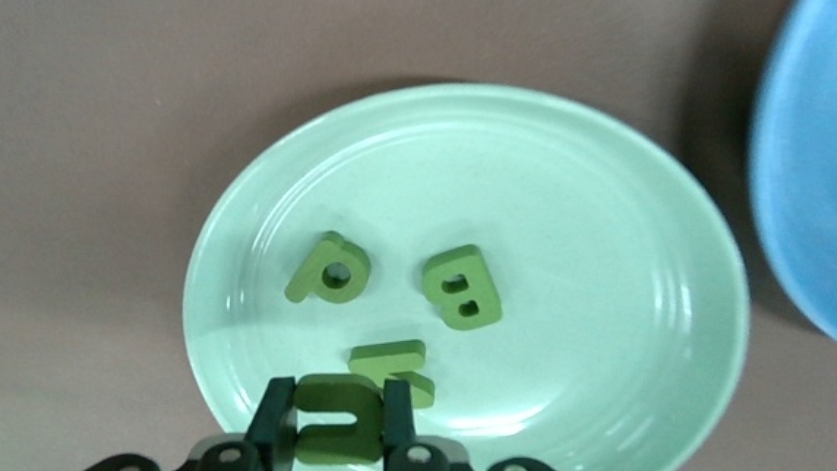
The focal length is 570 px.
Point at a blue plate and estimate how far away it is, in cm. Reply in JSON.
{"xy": [793, 149], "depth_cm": 17.4}
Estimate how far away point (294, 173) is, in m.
0.198
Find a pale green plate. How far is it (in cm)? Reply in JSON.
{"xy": [605, 376], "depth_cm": 22.5}
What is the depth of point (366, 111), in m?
0.171
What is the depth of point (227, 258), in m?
0.209
